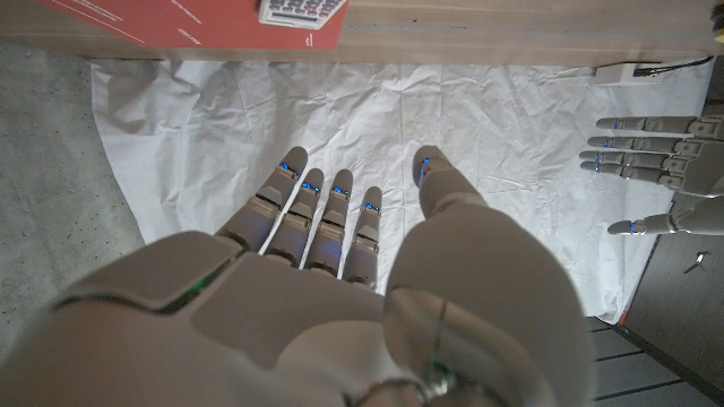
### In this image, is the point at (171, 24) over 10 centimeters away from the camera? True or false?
True

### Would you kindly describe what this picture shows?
Two grey robotic hands with blue lights on their fingers are held above a wrinkled white sheet, with a red printed item at the top.

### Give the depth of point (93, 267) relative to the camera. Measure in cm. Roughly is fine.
57 centimeters

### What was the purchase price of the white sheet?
The photo cannot show its price.

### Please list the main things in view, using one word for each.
Hands, sheet, cable, floor

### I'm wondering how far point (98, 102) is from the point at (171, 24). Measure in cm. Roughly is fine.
43 centimeters

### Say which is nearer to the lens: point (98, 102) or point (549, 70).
Point (98, 102)

